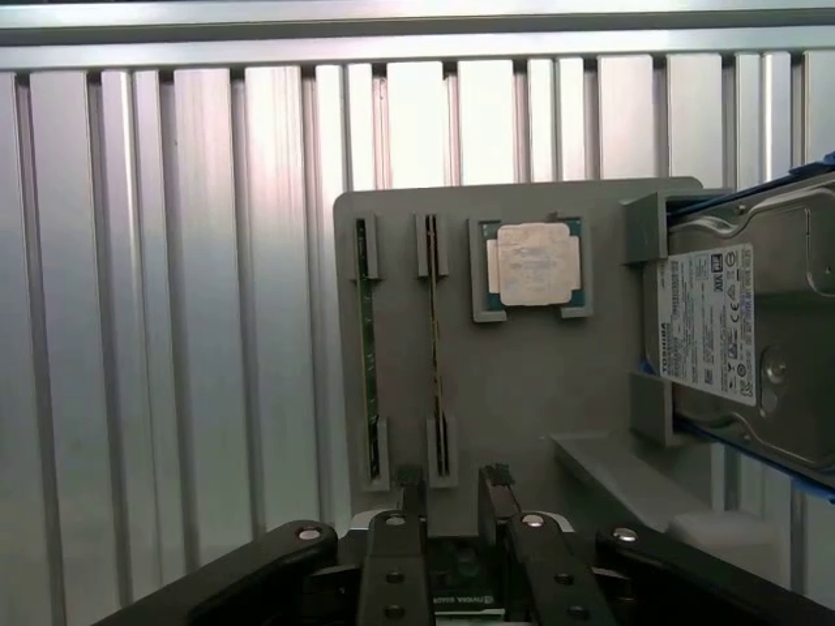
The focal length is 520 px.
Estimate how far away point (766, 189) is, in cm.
18.7
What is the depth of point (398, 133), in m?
0.288
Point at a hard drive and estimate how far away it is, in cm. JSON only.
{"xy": [740, 296], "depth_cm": 19.7}
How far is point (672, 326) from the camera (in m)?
0.249
